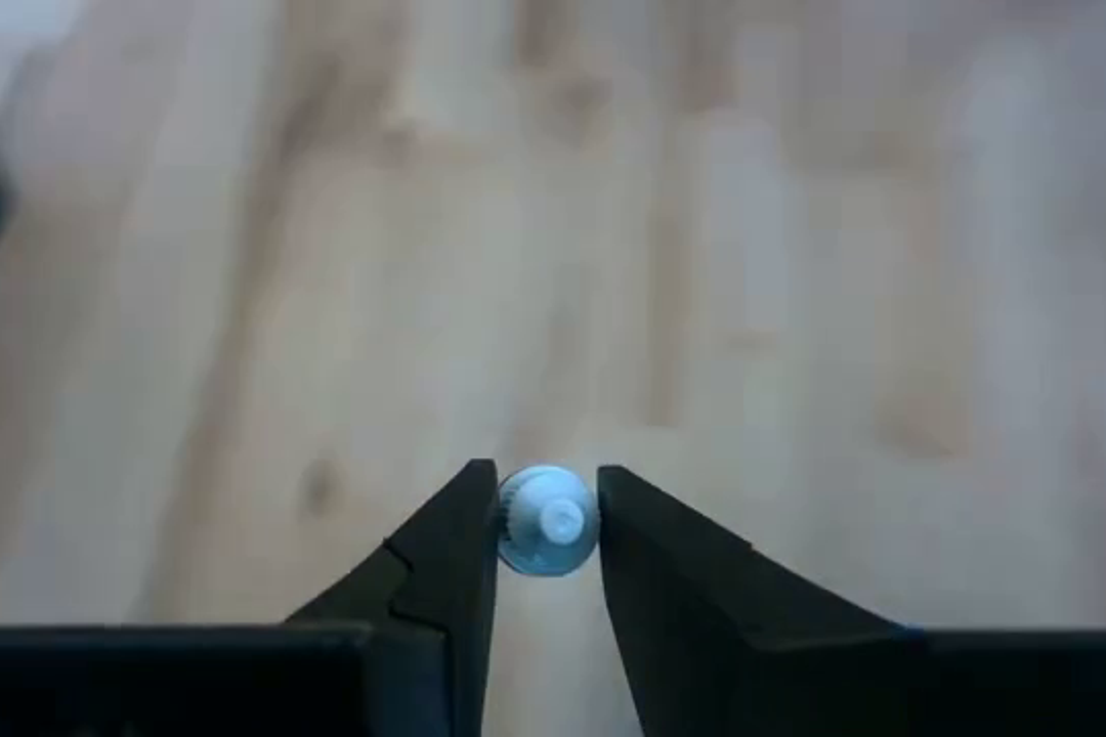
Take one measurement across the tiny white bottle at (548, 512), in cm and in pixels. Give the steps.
Physical size ~ 1.6 cm
Edge pixels: (548, 465), (548, 576)
Apparent size = 576 - 465 = 111 px
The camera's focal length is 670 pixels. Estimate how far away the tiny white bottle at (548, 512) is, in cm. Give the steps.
Distance from the camera = focal length * physical size / apparent size = 670 * 1.6 / 111 = 9.7 cm
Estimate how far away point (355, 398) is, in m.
0.236
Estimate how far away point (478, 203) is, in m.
0.266
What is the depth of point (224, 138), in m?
0.257
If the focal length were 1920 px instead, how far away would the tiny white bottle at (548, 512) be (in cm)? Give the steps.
Distance from the camera = focal length * physical size / apparent size = 1920 * 1.6 / 111 = 27.7 cm
